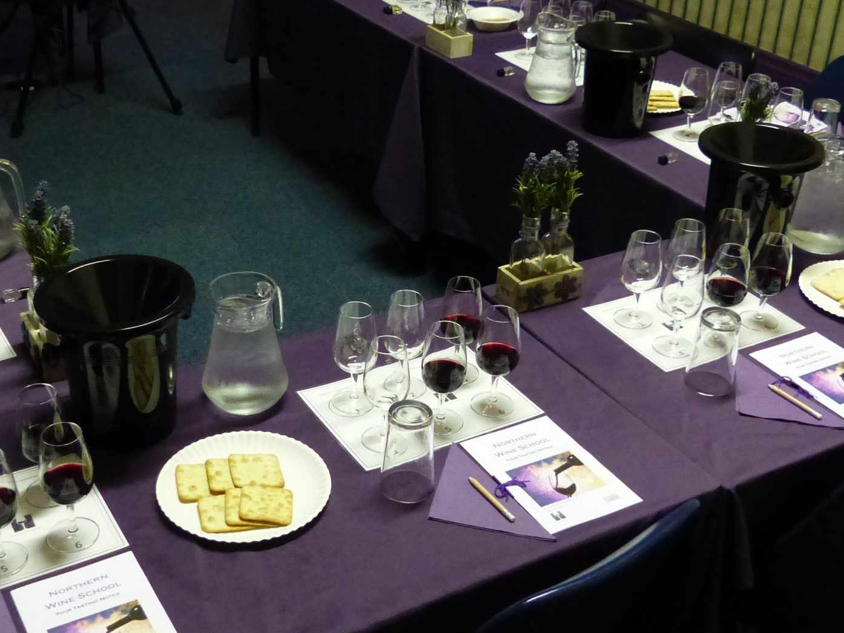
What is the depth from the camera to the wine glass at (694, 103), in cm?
292.0
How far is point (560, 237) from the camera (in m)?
2.125
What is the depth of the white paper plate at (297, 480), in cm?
163.9
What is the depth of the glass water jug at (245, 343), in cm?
174.2
